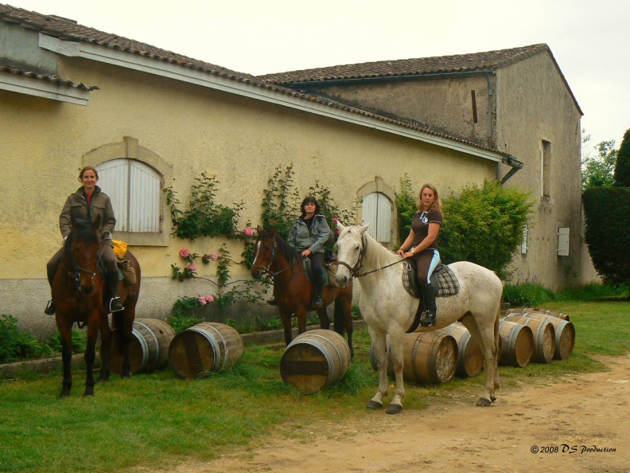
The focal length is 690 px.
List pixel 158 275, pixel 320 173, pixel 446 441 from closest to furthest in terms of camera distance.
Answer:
pixel 446 441, pixel 158 275, pixel 320 173

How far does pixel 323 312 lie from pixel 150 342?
285 centimetres

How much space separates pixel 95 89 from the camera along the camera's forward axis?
9.80 metres

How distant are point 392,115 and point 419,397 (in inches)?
587

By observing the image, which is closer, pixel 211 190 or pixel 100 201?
pixel 100 201

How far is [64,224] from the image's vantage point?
25.0 ft

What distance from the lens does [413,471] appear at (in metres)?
5.35

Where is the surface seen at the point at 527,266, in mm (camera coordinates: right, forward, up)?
(7181, 23352, -1007)

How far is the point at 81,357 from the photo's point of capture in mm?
9036

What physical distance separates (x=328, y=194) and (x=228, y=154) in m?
2.93

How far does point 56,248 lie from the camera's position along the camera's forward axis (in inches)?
379

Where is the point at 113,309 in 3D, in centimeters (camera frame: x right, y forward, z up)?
(-231, 793, -83)

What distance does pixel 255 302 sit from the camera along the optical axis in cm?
1283

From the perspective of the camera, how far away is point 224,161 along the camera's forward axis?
40.3 feet

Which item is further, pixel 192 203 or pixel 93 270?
pixel 192 203

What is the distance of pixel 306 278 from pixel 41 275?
364 centimetres

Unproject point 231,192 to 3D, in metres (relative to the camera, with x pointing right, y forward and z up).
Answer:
(-1.50, 12.34, 0.79)

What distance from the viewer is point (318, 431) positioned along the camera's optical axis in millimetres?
6574

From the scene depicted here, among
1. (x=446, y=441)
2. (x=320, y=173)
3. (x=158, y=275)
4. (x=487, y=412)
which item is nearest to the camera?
(x=446, y=441)

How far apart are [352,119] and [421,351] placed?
732cm

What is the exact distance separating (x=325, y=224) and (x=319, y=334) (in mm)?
2244

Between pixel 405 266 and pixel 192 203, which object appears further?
pixel 192 203

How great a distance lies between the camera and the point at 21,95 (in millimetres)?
9058
